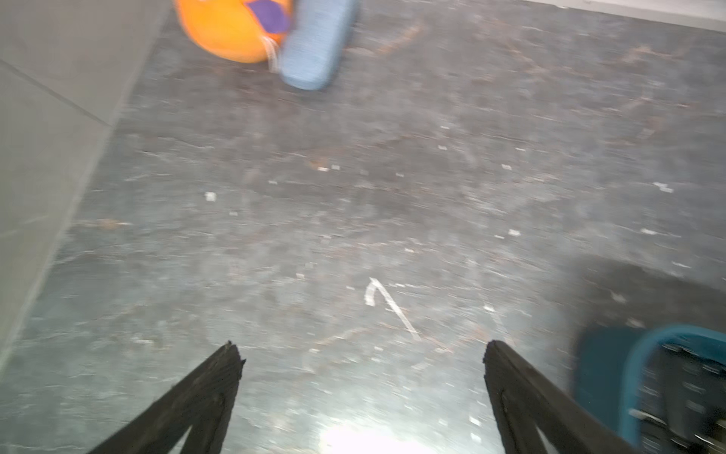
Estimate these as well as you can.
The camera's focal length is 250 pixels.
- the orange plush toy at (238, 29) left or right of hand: Left.
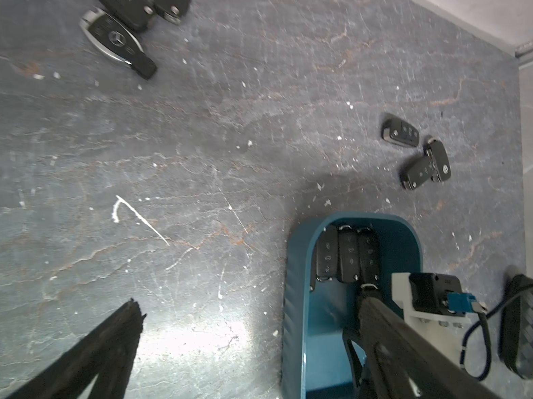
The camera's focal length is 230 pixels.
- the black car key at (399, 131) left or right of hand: Right.
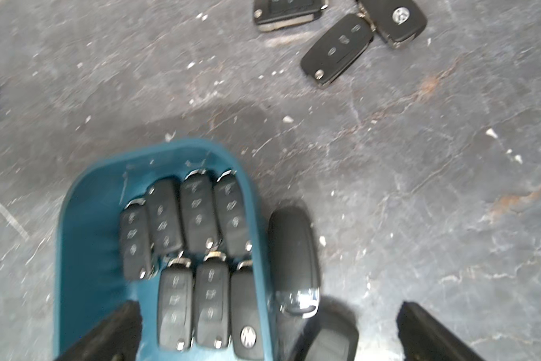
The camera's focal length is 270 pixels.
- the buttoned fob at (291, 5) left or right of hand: Right.
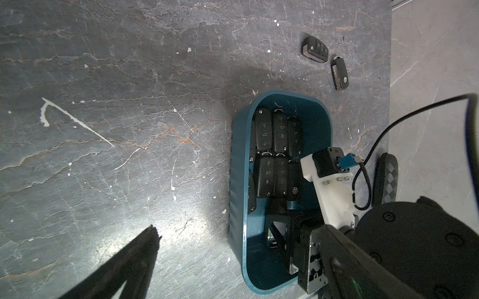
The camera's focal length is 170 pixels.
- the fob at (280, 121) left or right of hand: Right.
